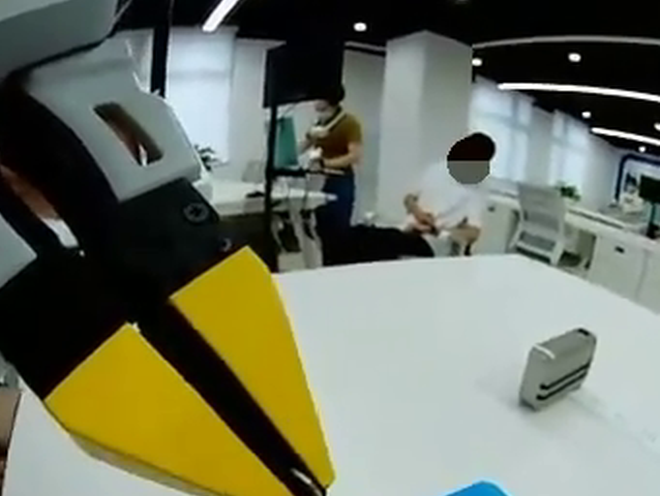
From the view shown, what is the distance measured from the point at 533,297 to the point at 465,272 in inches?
6.86

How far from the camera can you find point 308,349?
1.580ft

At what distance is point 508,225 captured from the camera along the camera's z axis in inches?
116.34

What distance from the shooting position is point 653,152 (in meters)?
5.025

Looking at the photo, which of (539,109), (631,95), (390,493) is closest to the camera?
(390,493)

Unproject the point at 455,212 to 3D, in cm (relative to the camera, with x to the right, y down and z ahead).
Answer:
(70.2, -22.5, 224.9)

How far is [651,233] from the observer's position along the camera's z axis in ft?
13.289

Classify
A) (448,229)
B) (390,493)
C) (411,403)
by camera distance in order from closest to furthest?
(390,493) → (411,403) → (448,229)

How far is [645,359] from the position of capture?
0.487 m

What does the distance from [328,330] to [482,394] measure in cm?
22.4

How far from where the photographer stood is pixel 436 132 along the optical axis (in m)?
3.915

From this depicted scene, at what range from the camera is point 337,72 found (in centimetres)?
170.0

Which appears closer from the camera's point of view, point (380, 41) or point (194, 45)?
point (194, 45)

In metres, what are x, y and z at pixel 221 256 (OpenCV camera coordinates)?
(-0.021, 0.001, 0.079)

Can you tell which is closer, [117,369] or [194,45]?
[117,369]

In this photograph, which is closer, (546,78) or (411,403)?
(411,403)

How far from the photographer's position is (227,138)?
4317mm

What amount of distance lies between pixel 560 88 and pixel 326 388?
18.329 ft

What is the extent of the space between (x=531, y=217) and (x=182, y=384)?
308.4cm

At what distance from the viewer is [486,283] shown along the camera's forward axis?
791mm

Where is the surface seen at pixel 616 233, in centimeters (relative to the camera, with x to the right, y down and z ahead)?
(188.7, -22.2, 226.4)

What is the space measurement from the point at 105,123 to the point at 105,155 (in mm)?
13

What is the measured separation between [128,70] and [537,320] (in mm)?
675
